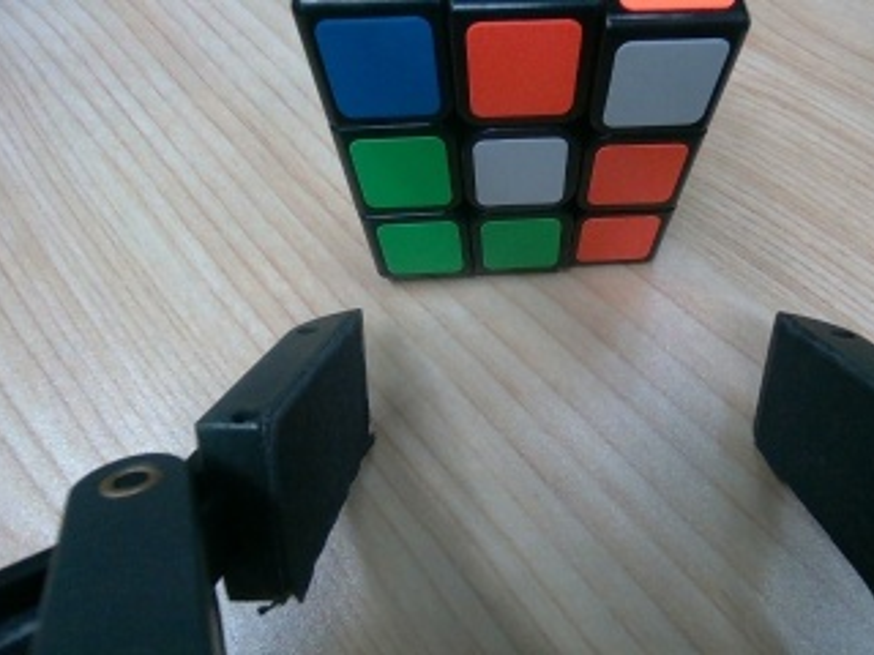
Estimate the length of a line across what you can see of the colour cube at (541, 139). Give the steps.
True size ~ 5.1 cm
Opposite edges: (334, 139), (703, 139)
Size in the image = 703 - 334 = 369 px
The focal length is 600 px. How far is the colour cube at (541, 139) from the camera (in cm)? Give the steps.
Distance = focal length * true size / size in the image = 600 * 5.1 / 369 = 8.3 cm
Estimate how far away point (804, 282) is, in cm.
11.9
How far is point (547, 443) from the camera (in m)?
0.10
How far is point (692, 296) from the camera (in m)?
0.12
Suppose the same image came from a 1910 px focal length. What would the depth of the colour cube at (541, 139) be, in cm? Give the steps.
Distance = focal length * true size / size in the image = 1910 * 5.1 / 369 = 26.4 cm
